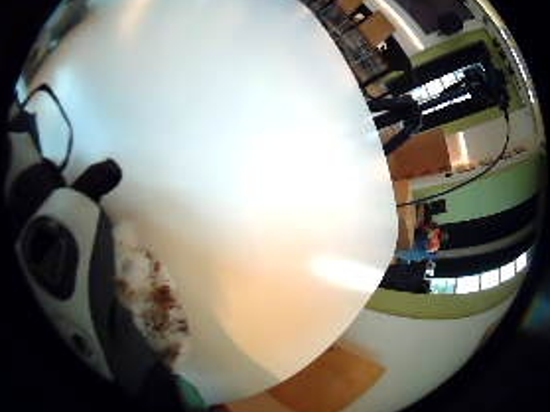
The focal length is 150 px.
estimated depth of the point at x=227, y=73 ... 0.08 m
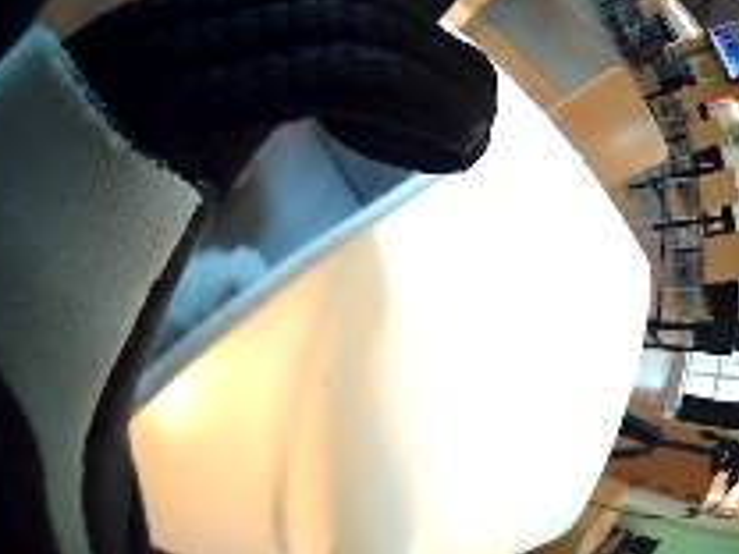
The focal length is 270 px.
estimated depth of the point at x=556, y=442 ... 0.33 m
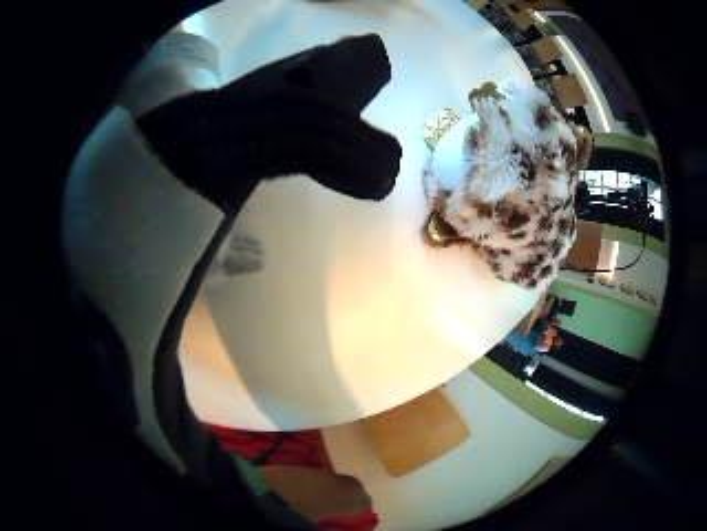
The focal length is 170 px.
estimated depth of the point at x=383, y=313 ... 0.11 m
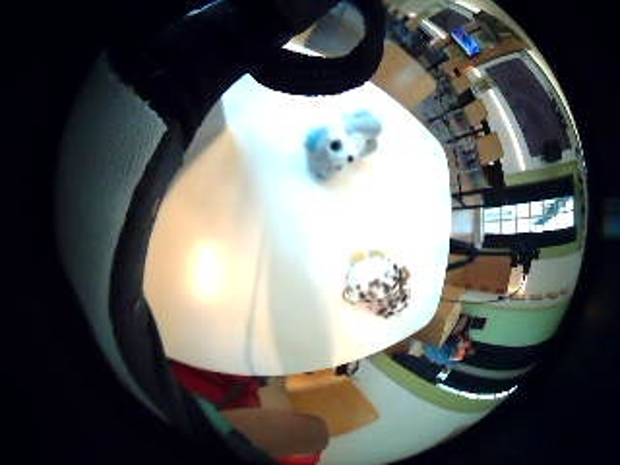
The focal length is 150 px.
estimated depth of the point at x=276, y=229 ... 0.21 m
